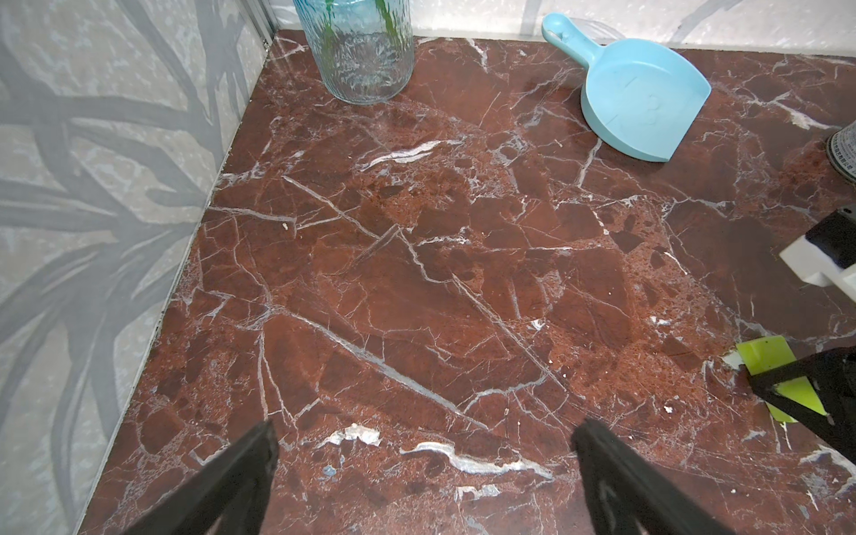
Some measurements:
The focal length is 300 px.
1. Check the distance from my fingertips to the lime green block at pixel x=765, y=353.
0.330 m
